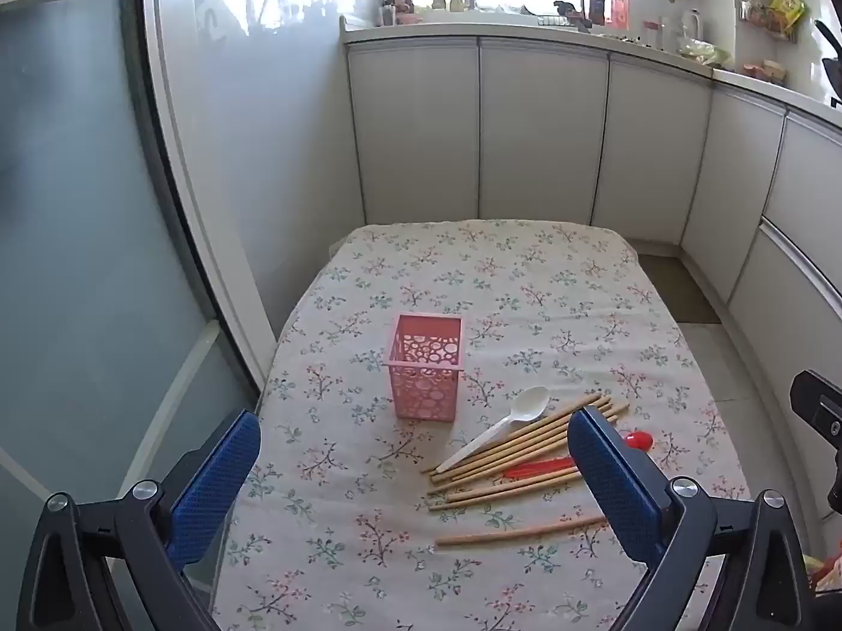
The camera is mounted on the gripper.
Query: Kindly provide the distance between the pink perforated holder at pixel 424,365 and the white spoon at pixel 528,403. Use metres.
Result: Approximately 0.152 metres.
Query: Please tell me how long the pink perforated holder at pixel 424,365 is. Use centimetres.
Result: Approximately 11.9 centimetres.
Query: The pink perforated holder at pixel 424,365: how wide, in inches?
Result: Approximately 2.9 inches.
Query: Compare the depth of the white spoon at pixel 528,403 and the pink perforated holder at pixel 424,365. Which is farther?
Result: The white spoon.
